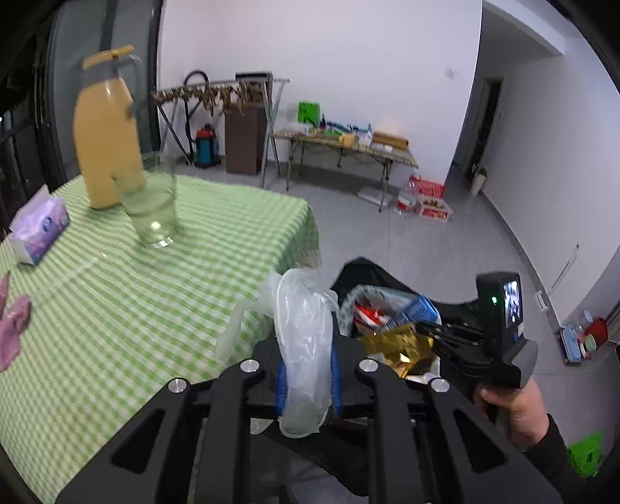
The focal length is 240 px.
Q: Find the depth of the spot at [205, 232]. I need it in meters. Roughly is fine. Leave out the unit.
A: 0.29
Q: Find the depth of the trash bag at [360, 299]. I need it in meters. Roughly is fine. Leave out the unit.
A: 0.48
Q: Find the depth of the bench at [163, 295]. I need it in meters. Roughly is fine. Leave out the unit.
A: 0.21
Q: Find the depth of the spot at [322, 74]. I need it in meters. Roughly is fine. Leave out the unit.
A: 1.63
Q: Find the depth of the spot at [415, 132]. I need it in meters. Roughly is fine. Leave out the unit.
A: 1.75
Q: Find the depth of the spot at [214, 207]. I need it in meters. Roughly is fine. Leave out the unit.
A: 0.34
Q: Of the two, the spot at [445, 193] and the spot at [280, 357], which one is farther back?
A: spot at [445, 193]
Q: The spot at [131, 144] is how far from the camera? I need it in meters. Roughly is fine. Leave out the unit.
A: 0.31
